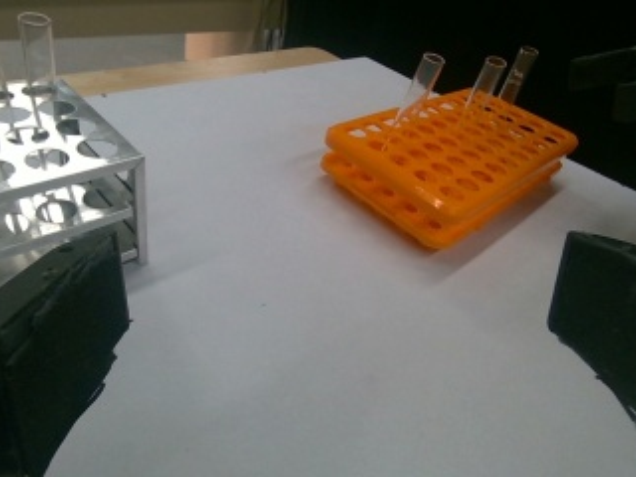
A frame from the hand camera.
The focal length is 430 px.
**Which one's nearer, the point at (24, 259) or the point at (511, 74)? Answer in a sentence.**
The point at (24, 259) is nearer.

**Which one's nearer, the point at (573, 426) or the point at (436, 271)? Answer in a sentence.**
The point at (573, 426) is nearer.

**Which one's nearer, the point at (412, 46) or the point at (26, 394)? Answer in a sentence.**
The point at (26, 394) is nearer.

**please estimate depth for the point at (462, 60)
[centimetres] Tell me briefly.**
Around 115.3 cm.

**Can you estimate how far the point at (26, 394) is from the point at (511, 74) in centimetres? Answer in a sentence.**
I get 42.3 cm.

